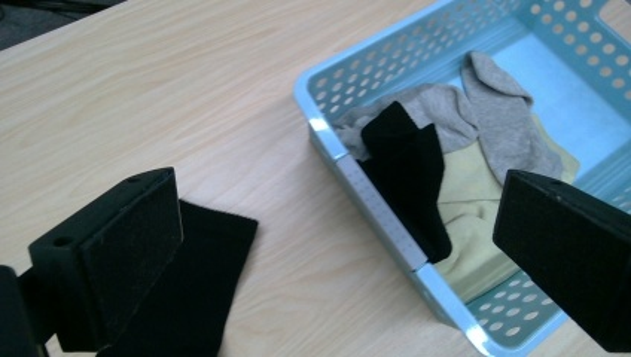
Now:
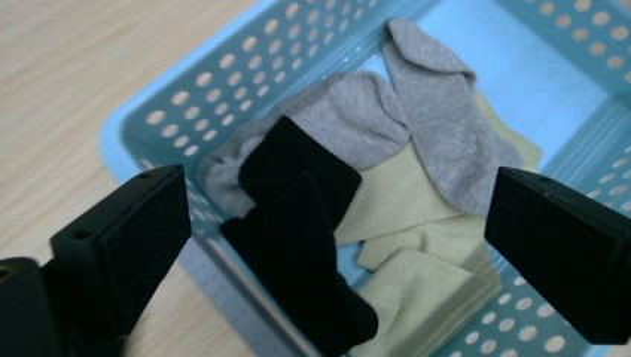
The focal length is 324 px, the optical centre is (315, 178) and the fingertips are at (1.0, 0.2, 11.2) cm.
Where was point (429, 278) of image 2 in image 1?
[484, 238]
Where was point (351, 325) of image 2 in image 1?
[439, 238]
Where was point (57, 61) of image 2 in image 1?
[222, 44]
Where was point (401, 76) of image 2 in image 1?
[474, 93]
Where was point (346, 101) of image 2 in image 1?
[432, 104]
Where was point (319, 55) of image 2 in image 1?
[416, 68]
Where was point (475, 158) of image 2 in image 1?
[528, 157]
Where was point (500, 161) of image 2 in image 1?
[547, 161]
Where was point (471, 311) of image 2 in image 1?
[508, 271]
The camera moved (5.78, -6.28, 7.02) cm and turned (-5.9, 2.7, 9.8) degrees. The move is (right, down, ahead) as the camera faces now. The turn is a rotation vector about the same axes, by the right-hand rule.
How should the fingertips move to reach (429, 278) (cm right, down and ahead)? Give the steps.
Same point in image 1: (484, 238)
Lens distortion: small
Without the rotation = (484, 238) rotated by (5.9, -2.7, -9.8) degrees = (468, 176)
Shift in y = 176 - 278 = -102 px
Pixels from centre = 176 - 178 = -2 px
Depth = (focal length * move down - pixels from centre * move ahead) / shift = (324 * (-6.28) - (-2) * 7.02) / (-102) = (-2034.72 - (-14.04)) / (-102) = -2020.68 / (-102) = 19.8 cm
Right of the camera = (x - centre x) * depth / focal length = (429 - 315) * 19.8 / 324 = 7.0 cm
Down from the camera = (y - centre y) * depth / focal length = (278 - 178) * 19.8 / 324 = 6.1 cm
From the fingertips = (right, down, depth) - fingertips = (7.0, 6.1, 19.8) - (1.0, 0.2, 11.2) = (6.0, 5.9, 8.6) cm
Would closing now pinch that exact spot? no
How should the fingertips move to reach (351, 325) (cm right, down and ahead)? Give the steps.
Same point in image 1: (439, 238)
Lens distortion: small
Without the rotation = (439, 238) rotated by (5.9, -2.7, -9.8) degrees = (426, 183)
Shift in y = 183 - 325 = -142 px
Pixels from centre = 183 - 178 = 5 px
Depth = (focal length * move down - pixels from centre * move ahead) / shift = (324 * (-6.28) - 5 * 7.02) / (-142) = (-2034.72 - 35.1) / (-142) = -2069.82 / (-142) = 14.6 cm
Right of the camera = (x - centre x) * depth / focal length = (351 - 315) * 14.6 / 324 = 1.6 cm
Down from the camera = (y - centre y) * depth / focal length = (325 - 178) * 14.6 / 324 = 6.6 cm
From the fingertips = (right, down, depth) - fingertips = (1.6, 6.6, 14.6) - (1.0, 0.2, 11.2) = (0.6, 6.4, 3.4) cm
Would closing now pinch that exact spot? no
